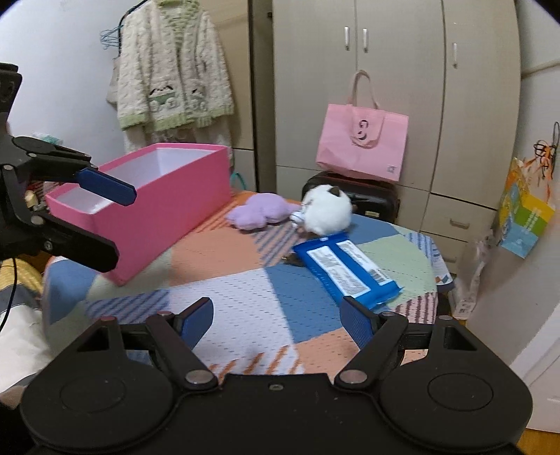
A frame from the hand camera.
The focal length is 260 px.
Seen from the camera, of the fuzzy purple plush @ (261, 211) and the glossy blue wipes pack @ (347, 271) the further one is the fuzzy purple plush.
The vector from the fuzzy purple plush @ (261, 211) to the round white plush @ (327, 210) has a length of 0.107 m.
Of the spot at pixel (177, 308) and the round white plush @ (327, 210), the one nearer the lens is the spot at pixel (177, 308).
Going straight from the spot at pixel (161, 68) to the glossy blue wipes pack @ (347, 271) covers 1.062 m.
